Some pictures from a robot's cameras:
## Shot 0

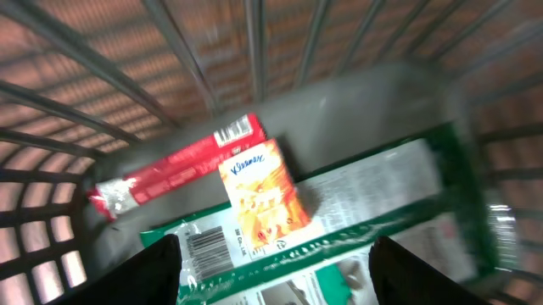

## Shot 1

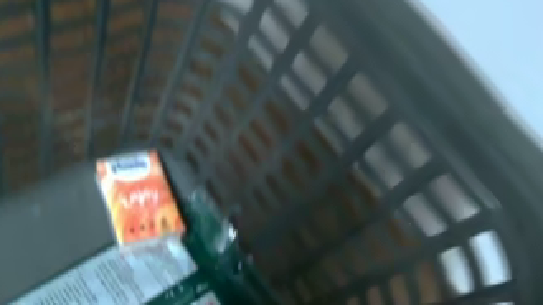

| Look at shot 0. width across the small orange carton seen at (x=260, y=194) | 1.9 inches |
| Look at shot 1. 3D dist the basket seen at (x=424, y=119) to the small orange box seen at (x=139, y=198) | 8.8 inches |
